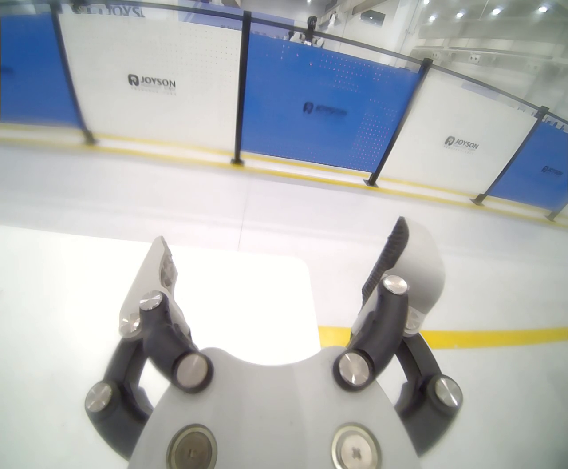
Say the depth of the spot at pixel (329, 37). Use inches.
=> 62.4 in
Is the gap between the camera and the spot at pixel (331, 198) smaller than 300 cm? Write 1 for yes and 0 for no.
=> 1
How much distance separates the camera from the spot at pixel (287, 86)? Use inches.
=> 69.2 in
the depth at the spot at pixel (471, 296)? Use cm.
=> 134.2 cm
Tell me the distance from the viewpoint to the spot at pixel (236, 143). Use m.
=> 2.045 m
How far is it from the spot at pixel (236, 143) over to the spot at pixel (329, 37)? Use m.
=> 1.145 m
